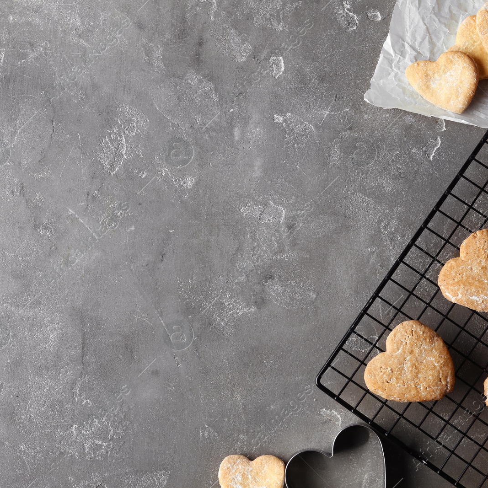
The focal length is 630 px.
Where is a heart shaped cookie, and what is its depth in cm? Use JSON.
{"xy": [412, 366], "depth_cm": 42.3}
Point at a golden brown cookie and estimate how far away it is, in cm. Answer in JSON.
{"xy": [485, 275], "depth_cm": 41.9}
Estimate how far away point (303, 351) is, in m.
0.46
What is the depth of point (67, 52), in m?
0.49
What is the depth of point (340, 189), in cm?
46.7
